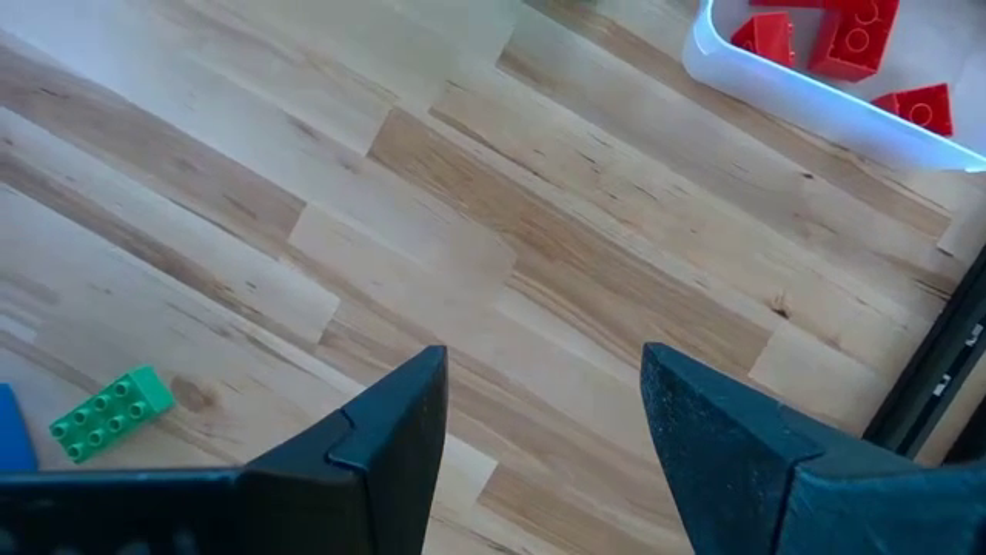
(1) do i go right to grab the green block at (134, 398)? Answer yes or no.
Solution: no
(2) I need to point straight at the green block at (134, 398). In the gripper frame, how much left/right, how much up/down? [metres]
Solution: 0.248 metres to the left; 0.127 metres down
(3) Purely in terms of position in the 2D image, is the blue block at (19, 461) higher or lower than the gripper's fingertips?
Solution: lower
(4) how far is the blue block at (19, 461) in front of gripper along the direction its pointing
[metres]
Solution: 0.173 metres
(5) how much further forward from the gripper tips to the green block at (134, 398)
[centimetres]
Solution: 17.3 centimetres
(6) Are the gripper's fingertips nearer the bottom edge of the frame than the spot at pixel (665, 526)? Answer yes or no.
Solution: no
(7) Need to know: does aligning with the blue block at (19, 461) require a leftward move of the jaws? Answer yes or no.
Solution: yes
